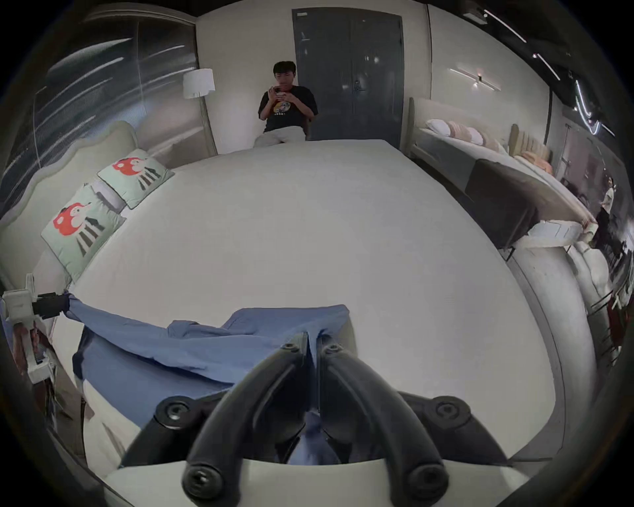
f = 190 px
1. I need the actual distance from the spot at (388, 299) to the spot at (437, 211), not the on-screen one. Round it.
13 in
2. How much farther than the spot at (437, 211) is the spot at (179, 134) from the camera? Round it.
42 in
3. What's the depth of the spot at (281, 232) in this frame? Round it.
16 in
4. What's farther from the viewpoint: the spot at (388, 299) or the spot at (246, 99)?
The spot at (246, 99)
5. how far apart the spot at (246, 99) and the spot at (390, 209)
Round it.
105 in
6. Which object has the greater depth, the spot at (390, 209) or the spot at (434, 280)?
The spot at (390, 209)
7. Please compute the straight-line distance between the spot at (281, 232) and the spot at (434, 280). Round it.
13 in
